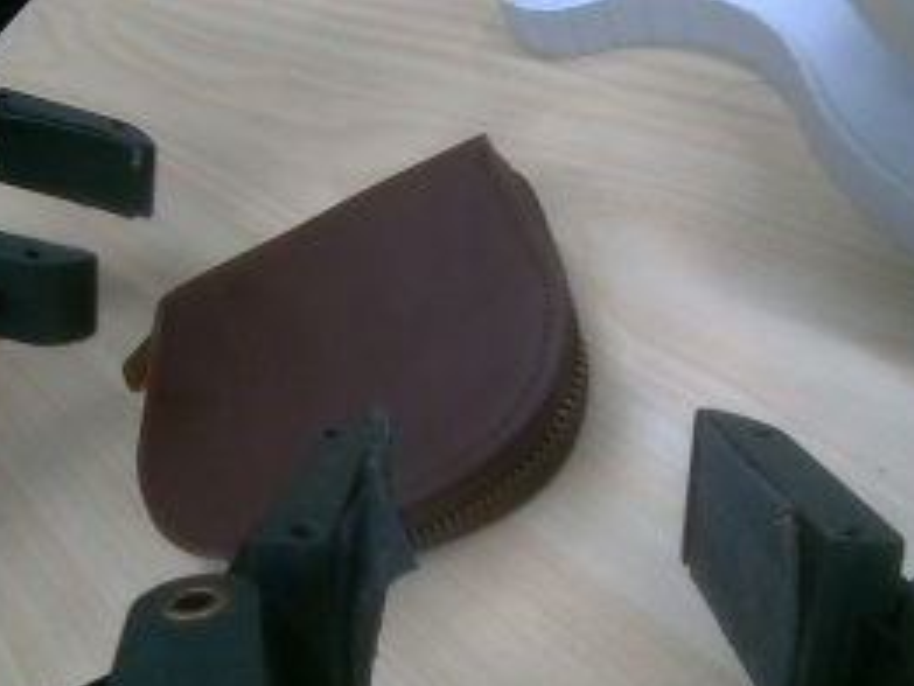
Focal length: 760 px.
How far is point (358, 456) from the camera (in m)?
0.08
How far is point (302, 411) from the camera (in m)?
0.16
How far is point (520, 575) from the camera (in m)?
0.16
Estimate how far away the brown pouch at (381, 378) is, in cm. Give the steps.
True size ≈ 10.4 cm
Opposite edges: (146, 496), (566, 286)
Size in the image = √((566 − 146)² + (496 − 286)²) = 470 px
Depth = focal length × true size / size in the image = 760 × 10.4 / 470 = 16.8 cm
